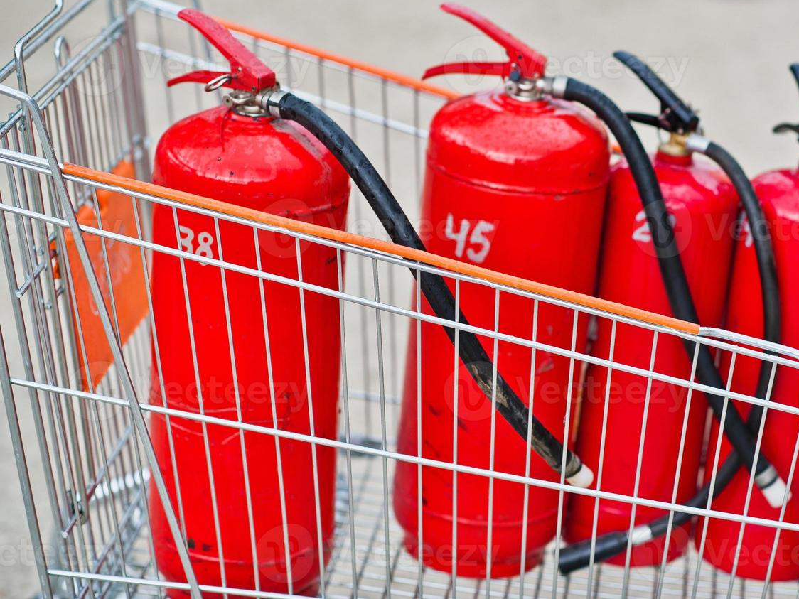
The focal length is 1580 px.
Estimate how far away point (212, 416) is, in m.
1.352
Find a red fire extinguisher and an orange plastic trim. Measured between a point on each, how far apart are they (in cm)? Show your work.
Red fire extinguisher: at (246, 340), depth ~ 132.8 cm
Orange plastic trim: at (376, 247), depth ~ 123.7 cm
Difference across the image ~ 14.1 cm
Depth difference = 132.8 - 123.7 = 9.1 cm
Straight-line distance = sqrt(difference across the image**2 + depth difference**2) = sqrt(14.1**2 + 9.1**2) = 16.8 cm
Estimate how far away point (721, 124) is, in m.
2.946
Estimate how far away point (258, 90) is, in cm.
131.1
